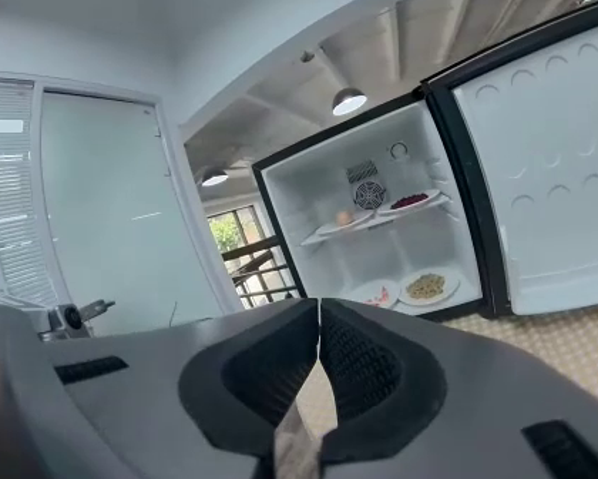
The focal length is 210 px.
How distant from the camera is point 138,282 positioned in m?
1.239

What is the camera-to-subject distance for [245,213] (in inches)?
187.78

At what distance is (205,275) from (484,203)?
69.57 inches

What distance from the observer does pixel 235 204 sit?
4677 millimetres

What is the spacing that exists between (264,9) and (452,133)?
1.751 m

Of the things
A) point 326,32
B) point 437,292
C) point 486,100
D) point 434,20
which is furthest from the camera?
point 434,20

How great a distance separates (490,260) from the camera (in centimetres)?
29.6

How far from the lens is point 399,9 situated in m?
1.916

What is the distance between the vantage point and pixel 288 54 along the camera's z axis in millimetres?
1169

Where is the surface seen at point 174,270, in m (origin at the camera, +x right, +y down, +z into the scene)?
(-0.881, 0.239, 1.462)

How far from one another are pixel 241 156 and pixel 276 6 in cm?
360.0

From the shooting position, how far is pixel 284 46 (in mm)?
1080

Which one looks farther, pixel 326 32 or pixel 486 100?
pixel 326 32

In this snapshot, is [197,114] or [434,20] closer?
[197,114]

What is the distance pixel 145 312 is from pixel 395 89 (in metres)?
5.804

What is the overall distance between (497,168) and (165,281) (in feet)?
5.641

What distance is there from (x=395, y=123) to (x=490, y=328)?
0.466m

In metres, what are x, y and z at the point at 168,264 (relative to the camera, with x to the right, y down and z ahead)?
(-0.912, 0.199, 1.437)

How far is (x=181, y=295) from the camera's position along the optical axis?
146.5 cm

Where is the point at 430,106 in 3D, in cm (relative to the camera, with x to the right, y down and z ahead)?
(22.2, -21.8, 27.8)

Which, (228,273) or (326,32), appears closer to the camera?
(326,32)

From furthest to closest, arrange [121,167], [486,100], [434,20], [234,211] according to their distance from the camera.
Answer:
[234,211] → [434,20] → [121,167] → [486,100]

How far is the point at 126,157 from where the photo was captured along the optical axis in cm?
126.6
